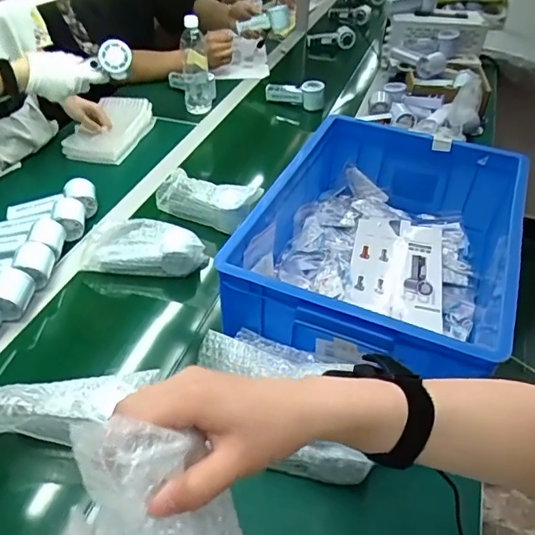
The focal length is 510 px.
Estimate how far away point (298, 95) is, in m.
1.292
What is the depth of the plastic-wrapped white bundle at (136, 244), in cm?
83.7
